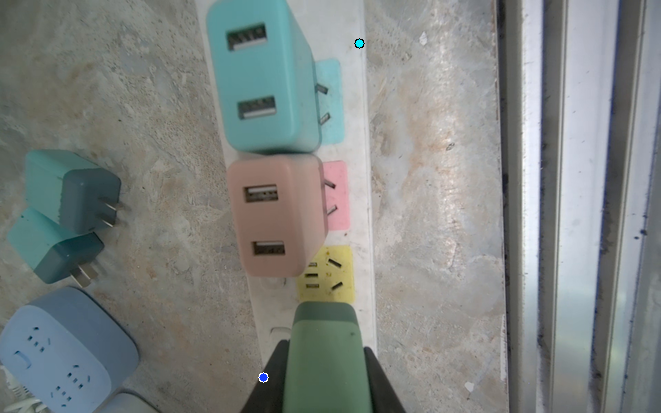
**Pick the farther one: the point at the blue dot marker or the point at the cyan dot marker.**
The point at the cyan dot marker.

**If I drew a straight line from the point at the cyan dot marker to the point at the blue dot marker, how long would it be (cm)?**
12.5 centimeters.

